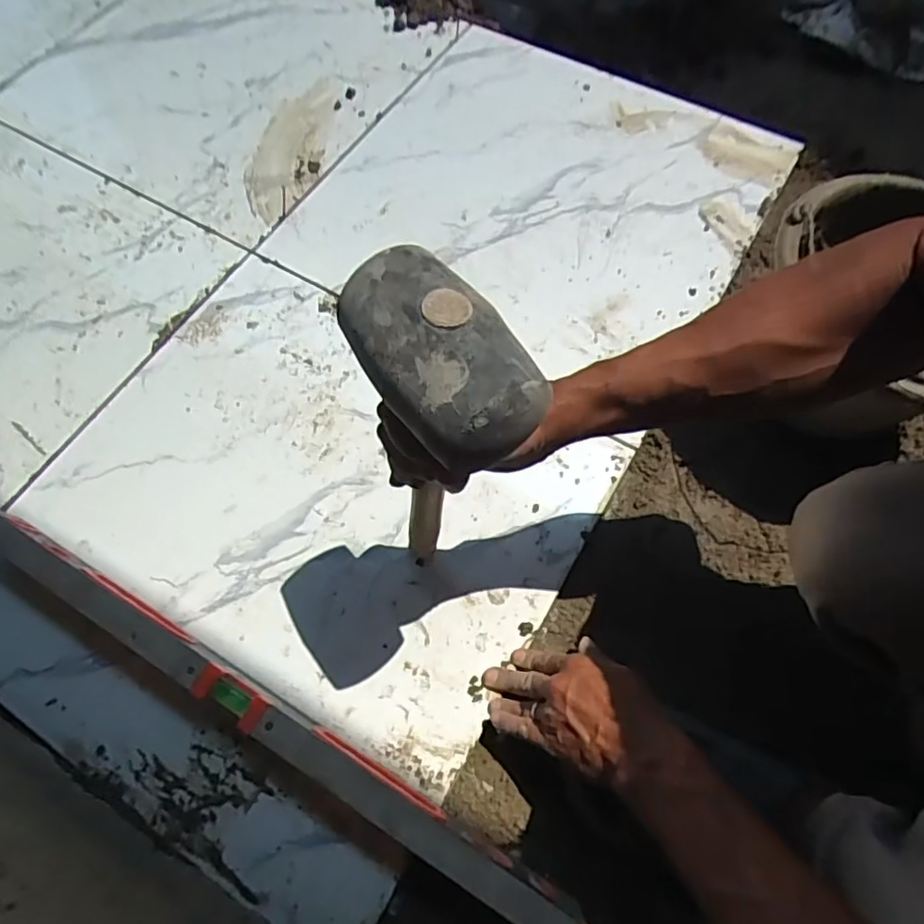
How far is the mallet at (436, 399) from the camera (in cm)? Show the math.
Edges: (348, 278), (434, 551)
Actual span ~ 19.2 cm
Span in the image = sqrt((434 - 348)**2 + (551 - 278)**2) = 286 px
Focal length ~ 580 px
Depth = focal length * actual span / span in the image = 580 * 19.2 / 286 = 38.9 cm
